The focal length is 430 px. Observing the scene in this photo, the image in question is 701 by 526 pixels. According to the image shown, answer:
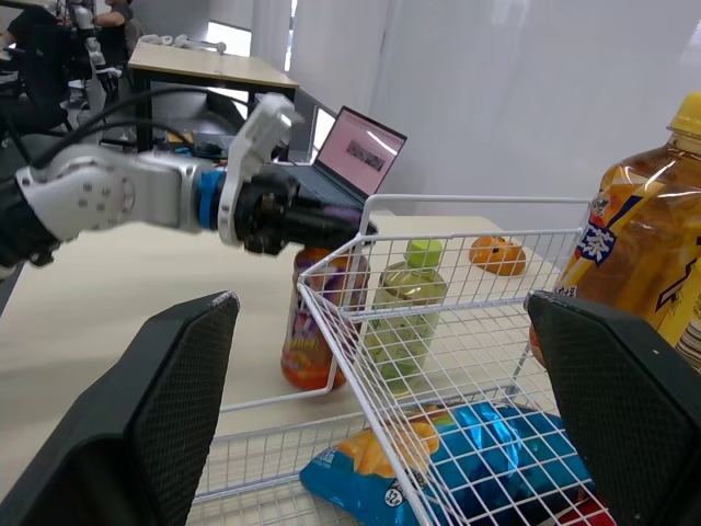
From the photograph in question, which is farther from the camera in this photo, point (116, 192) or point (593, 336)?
point (116, 192)

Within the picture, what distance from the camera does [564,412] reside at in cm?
8.7

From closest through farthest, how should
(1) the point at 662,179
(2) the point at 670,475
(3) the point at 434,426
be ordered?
(2) the point at 670,475 < (1) the point at 662,179 < (3) the point at 434,426

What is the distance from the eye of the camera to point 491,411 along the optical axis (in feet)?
0.931

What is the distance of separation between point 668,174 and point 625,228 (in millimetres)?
29

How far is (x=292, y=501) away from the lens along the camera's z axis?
312 mm

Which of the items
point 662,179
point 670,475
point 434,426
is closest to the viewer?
point 670,475

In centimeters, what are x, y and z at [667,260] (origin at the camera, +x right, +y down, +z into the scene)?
(14.3, -0.2, 19.1)

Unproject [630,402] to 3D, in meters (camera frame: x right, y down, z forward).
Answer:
(0.045, 0.022, 0.068)

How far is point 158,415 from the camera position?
0.204ft

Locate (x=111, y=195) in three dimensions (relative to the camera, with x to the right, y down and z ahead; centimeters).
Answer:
(-17.7, -5.1, 31.5)

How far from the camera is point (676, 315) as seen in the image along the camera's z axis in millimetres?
185

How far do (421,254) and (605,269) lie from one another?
0.145m

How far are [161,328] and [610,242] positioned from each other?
20.8 centimetres

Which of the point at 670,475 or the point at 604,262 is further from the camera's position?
the point at 604,262

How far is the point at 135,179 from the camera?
0.324 m

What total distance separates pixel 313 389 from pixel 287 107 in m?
0.248

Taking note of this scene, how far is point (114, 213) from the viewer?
0.323 meters

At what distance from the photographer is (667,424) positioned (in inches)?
2.37

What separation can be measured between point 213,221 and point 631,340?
1.051 ft

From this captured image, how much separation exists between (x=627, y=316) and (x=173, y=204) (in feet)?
1.087

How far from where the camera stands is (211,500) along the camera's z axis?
0.306m

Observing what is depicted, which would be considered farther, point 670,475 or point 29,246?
point 29,246
